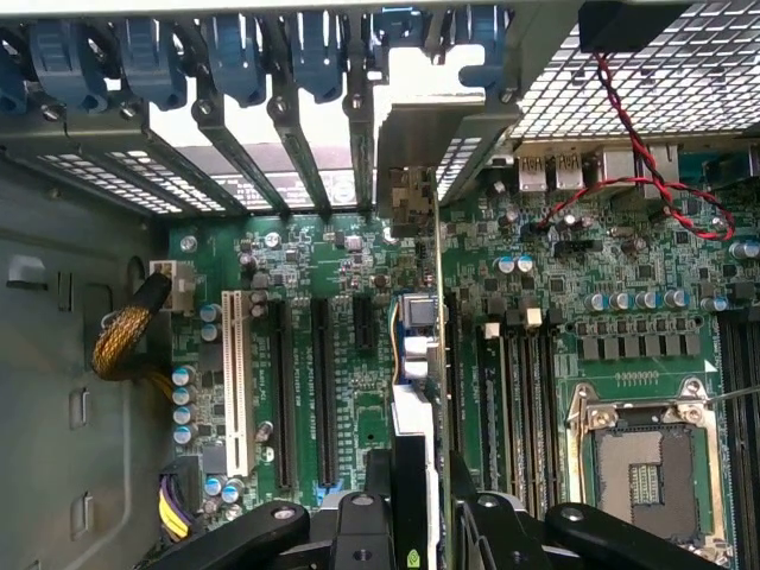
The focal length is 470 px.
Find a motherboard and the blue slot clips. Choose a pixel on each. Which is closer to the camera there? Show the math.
Motherboard: at (344, 392), depth ≈ 23.0 cm
Blue slot clips: at (239, 61), depth ≈ 11.1 cm
Compare the depths: 11.1 < 23.0
Closer: blue slot clips
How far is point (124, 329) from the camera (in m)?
0.16
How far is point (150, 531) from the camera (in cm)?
21.0
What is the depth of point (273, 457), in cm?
22.6
